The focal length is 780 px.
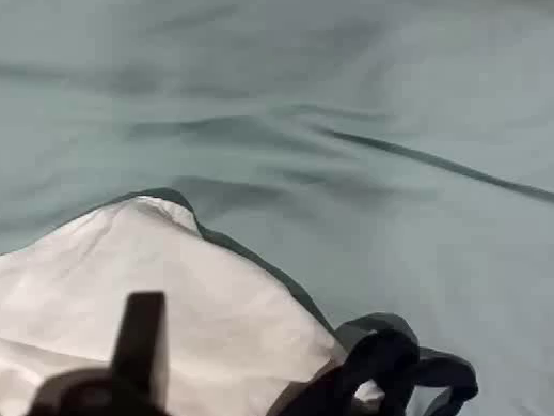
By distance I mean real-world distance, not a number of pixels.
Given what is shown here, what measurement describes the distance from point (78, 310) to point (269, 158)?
200 mm

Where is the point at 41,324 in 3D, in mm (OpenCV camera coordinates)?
(-195, 96, 634)

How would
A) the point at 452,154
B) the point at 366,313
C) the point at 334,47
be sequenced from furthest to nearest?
the point at 366,313 → the point at 452,154 → the point at 334,47

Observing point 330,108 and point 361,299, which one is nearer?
point 330,108

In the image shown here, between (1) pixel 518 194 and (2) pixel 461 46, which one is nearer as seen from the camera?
(2) pixel 461 46

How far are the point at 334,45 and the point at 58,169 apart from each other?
232mm

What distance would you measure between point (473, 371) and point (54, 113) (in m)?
0.418

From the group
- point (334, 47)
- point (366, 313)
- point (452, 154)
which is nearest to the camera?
point (334, 47)

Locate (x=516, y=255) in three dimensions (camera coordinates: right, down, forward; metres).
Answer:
(0.198, 0.040, 0.661)

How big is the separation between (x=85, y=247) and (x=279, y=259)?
157 millimetres

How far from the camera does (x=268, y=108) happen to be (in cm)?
59.9

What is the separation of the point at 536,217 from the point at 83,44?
38.3cm

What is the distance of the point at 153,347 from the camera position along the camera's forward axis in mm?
131

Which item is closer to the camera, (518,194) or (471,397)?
(518,194)

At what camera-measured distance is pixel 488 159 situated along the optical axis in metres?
0.630

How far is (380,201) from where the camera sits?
24.95 inches

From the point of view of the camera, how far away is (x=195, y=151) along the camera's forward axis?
1.999ft

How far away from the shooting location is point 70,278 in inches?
24.59

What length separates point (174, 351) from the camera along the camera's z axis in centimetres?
63.8

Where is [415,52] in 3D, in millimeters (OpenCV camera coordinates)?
(102, -114, 593)

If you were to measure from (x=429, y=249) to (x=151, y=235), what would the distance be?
0.751 feet

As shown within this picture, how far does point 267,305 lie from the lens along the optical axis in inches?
24.97

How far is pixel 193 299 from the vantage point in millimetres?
632
